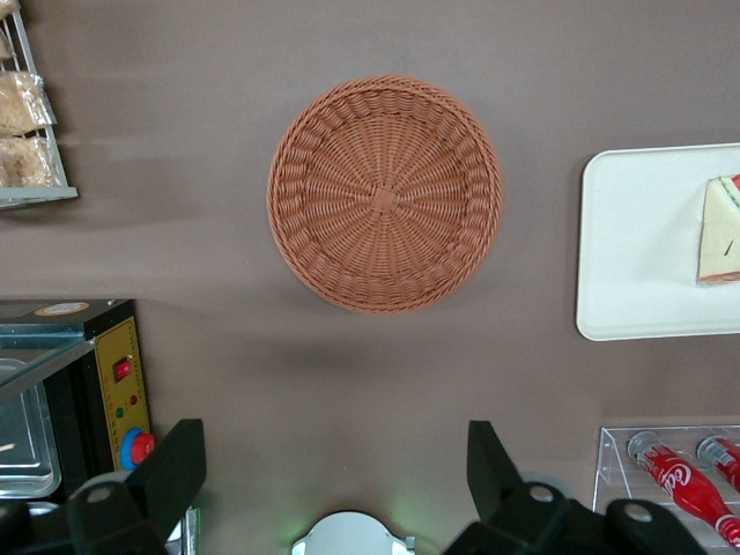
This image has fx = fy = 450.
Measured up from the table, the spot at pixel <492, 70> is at 0.0 cm.
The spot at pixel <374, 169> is 1.5 cm above the table.
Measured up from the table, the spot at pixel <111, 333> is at 7.3 cm.
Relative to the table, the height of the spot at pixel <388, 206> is 1.6 cm.
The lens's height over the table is 62.2 cm.
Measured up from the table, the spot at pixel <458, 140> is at 3.0 cm.
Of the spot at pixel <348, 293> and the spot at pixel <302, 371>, the spot at pixel <302, 371> is lower.
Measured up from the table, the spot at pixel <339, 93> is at 5.6 cm.
